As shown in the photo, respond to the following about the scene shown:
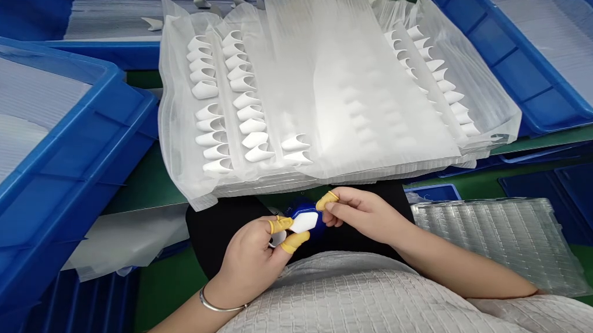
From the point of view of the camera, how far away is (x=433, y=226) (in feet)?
1.600

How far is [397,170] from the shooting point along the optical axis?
281 mm

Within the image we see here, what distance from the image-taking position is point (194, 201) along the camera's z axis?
10.85 inches

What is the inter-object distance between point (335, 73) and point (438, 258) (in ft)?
1.231

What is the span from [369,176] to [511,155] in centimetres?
67.6

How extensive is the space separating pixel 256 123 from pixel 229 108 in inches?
1.80

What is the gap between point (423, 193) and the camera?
0.933 m

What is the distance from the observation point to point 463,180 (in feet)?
3.911

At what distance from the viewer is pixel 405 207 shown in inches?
18.49

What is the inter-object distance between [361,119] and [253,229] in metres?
0.246

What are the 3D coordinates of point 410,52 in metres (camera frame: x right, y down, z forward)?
(0.202, -0.265, 0.324)

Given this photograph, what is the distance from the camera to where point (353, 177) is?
0.279m

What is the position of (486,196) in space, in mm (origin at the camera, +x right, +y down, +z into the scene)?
(1358, 276, 1148)

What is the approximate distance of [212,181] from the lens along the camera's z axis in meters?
0.228

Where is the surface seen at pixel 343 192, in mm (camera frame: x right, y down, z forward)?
(60, 44, 224)

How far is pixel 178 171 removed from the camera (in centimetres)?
23.3
